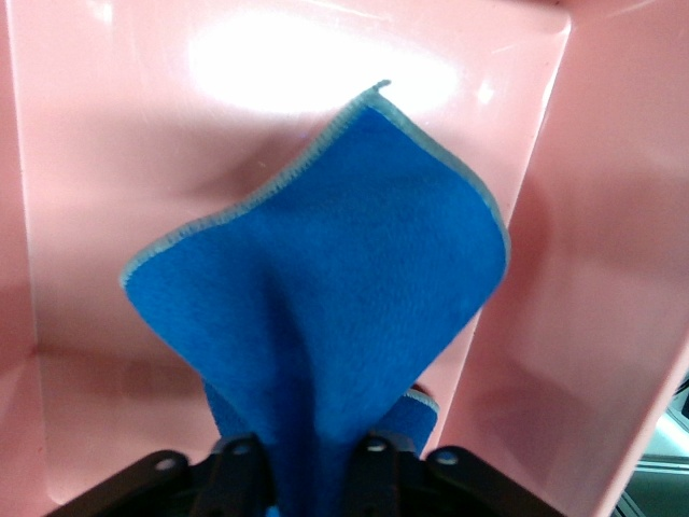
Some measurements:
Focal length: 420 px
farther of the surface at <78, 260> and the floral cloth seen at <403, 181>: Floral cloth not found.
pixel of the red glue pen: No red glue pen in view.
camera range to the surface at <662, 400>: 11.6 centimeters.
cloth position in the image: <324, 280>
camera depth of the surface at <162, 359>: 21.2 centimeters.
